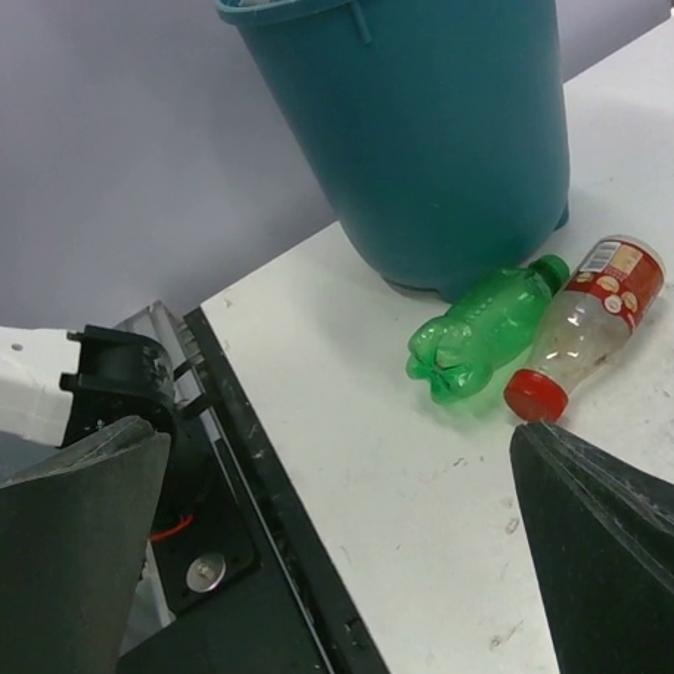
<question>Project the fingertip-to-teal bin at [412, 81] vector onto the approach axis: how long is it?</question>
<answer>302 mm</answer>
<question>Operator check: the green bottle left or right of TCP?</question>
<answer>Right</answer>
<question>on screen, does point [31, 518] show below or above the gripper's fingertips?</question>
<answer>Below</answer>
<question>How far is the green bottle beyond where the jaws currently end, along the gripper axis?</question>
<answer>203 mm</answer>
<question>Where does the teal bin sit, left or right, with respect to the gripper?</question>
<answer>Right</answer>
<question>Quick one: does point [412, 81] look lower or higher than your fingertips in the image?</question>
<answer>Higher</answer>
